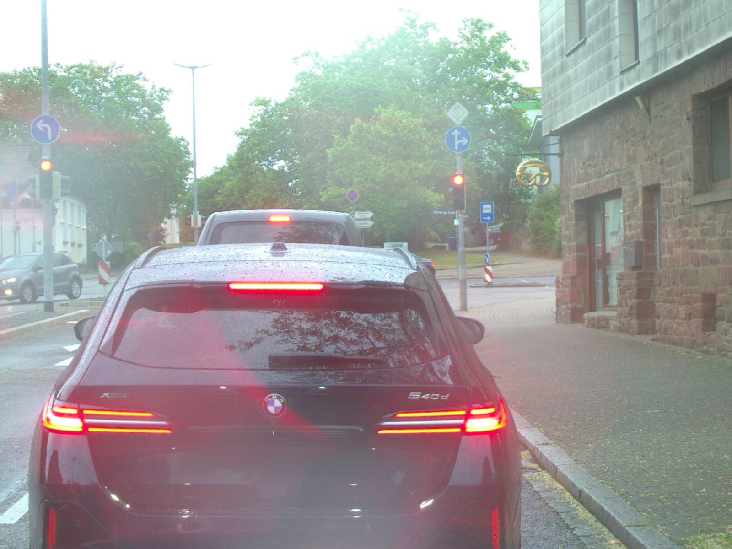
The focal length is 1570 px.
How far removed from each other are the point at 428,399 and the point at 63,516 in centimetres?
129

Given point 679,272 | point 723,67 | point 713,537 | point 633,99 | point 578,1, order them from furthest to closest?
point 578,1, point 633,99, point 679,272, point 723,67, point 713,537

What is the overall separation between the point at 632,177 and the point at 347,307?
1808cm

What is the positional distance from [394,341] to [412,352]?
0.50ft

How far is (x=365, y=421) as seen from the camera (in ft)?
17.4

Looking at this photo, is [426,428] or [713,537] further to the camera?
[713,537]

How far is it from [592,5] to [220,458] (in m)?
20.9

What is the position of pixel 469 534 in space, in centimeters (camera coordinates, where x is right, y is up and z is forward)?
(35, -87, 528)

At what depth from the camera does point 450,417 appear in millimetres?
5371

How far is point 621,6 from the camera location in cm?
2215

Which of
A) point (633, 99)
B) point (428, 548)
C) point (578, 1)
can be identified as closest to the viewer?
point (428, 548)

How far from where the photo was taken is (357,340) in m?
5.34

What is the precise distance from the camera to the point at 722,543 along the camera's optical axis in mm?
7640

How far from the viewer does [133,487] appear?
5.29 metres

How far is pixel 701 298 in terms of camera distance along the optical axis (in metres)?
19.0

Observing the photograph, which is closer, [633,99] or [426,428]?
[426,428]

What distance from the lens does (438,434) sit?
5.34m

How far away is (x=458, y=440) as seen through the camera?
5294mm

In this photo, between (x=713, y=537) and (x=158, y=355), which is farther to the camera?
(x=713, y=537)

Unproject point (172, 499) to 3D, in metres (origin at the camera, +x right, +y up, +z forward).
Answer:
(-0.65, -0.75, 5.29)

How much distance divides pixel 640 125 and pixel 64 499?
58.8ft

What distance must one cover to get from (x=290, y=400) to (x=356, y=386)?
0.76ft

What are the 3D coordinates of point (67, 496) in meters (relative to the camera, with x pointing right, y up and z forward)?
(-1.02, -0.75, 5.32)
